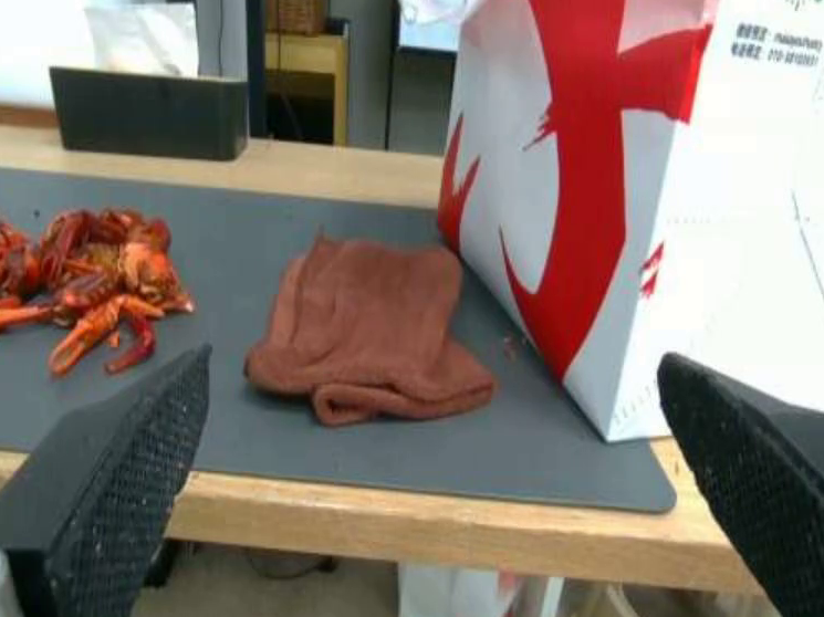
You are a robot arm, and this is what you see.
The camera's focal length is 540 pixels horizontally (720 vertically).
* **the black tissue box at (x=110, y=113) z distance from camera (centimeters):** 70.1
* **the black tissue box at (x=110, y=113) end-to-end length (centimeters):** 24.3
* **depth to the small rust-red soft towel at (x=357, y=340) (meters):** 0.326
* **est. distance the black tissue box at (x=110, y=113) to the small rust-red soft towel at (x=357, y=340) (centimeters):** 55.6
